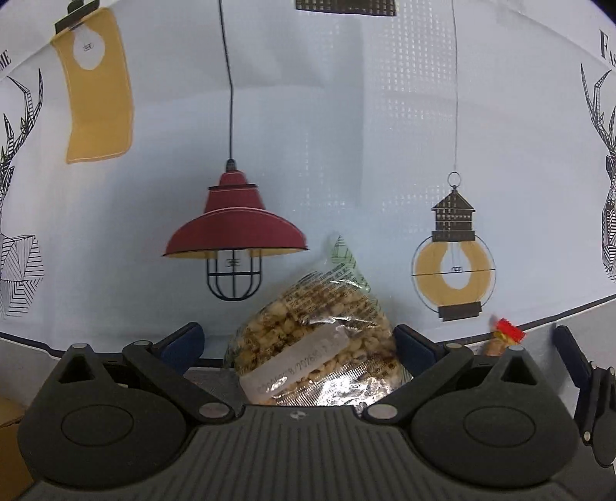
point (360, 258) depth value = 15.4cm.
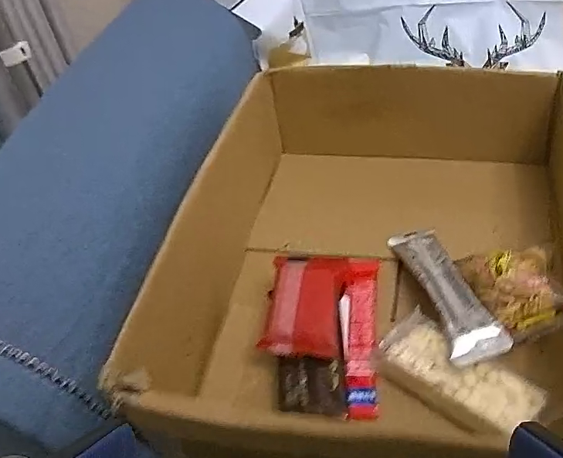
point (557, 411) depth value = 32.2cm.
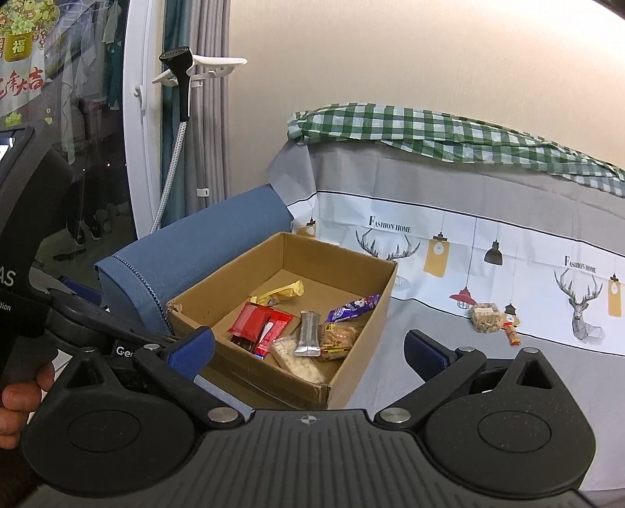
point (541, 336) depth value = 52.9cm.
